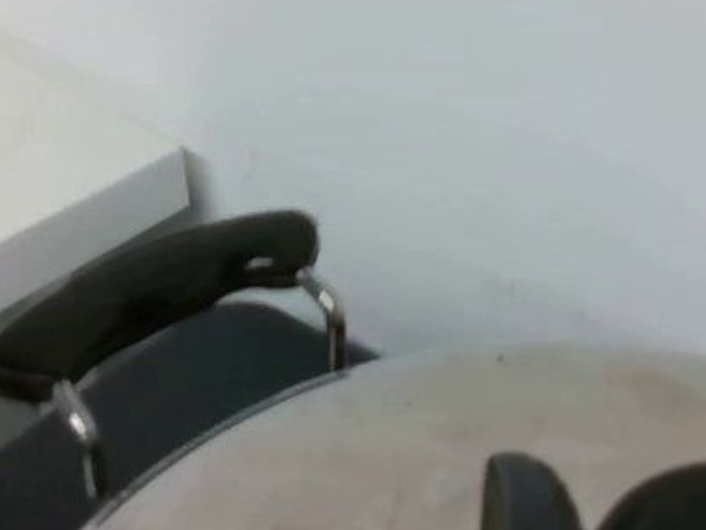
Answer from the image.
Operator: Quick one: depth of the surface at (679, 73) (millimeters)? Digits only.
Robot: 331
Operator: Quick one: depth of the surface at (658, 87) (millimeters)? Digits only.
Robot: 338
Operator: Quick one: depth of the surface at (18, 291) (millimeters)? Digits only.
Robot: 543
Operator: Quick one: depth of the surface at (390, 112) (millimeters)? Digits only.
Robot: 433
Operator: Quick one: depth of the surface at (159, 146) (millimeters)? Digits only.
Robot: 582
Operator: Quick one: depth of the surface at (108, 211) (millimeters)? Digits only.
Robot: 563
